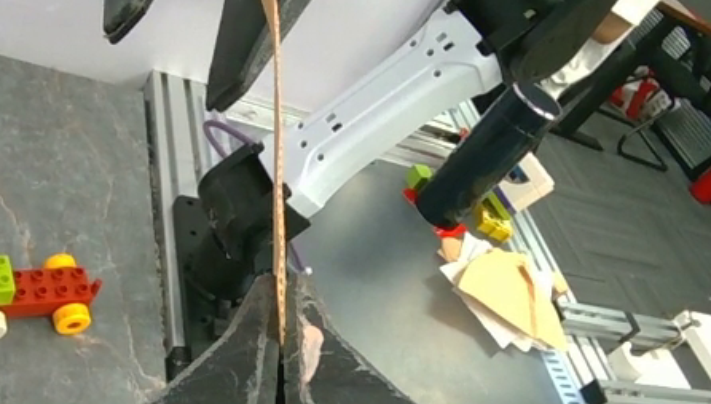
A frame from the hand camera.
Query: Need depth of pixel (482, 154) from the camera. Use millimeters. Tell me briefly.
Result: From where the picture was taken, pixel (482, 154) is about 836 mm away.
Query: Measure pixel (378, 358) to pixel (94, 318), straight line. Use millimeters. Tell me briefly.
Result: The distance of pixel (378, 358) from pixel (94, 318) is about 286 mm.
Query: Camera-to-pixel (94, 318) range? Use millimeters. Tell me briefly.
Result: The z-distance from the camera to pixel (94, 318) is 554 mm.
Query: How far is pixel (42, 170) to pixel (630, 262)? Use millimeters. Tell me briefly.
Result: The distance from pixel (42, 170) to pixel (630, 262) is 2798 mm.
Query: depth of pixel (257, 99)
Use millimeters. Tell me briefly.
Result: The range from the camera to pixel (257, 99) is 881 mm.
